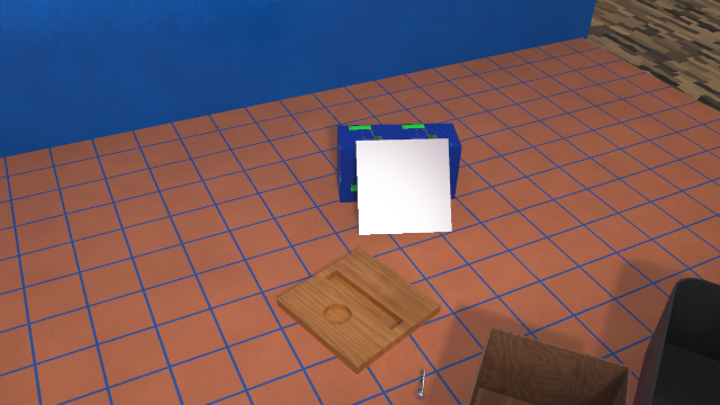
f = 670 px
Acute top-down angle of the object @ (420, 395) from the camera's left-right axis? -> 80 deg
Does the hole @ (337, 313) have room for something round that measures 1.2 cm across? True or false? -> true
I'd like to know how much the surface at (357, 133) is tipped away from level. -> 0 deg
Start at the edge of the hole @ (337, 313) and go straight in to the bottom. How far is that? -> 0.7 cm
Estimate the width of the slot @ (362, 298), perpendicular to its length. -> 1.6 cm
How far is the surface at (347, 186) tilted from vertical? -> 0 deg
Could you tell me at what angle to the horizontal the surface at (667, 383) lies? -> 0 deg
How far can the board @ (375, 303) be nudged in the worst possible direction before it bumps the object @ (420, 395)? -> 3.6 cm
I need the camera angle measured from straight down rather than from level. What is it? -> 53 deg
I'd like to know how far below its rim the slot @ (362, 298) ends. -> 0.8 cm
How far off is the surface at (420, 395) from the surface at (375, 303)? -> 11.1 cm
